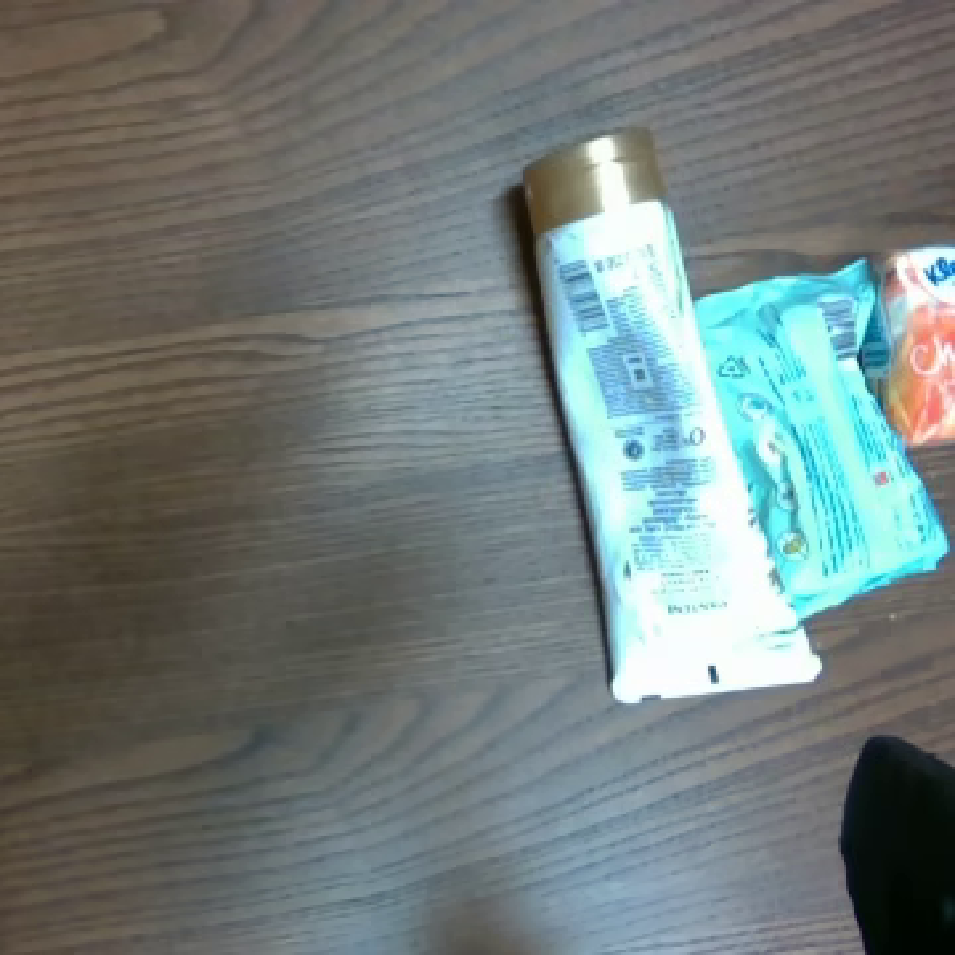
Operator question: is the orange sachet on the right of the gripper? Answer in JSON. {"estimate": true}
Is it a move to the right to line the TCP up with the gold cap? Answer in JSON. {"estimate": true}
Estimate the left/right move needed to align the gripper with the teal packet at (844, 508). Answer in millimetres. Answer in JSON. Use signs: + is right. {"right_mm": 175}
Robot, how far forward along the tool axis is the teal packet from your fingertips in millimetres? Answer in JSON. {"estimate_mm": 212}
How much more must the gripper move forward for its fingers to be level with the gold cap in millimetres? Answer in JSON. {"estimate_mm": 240}
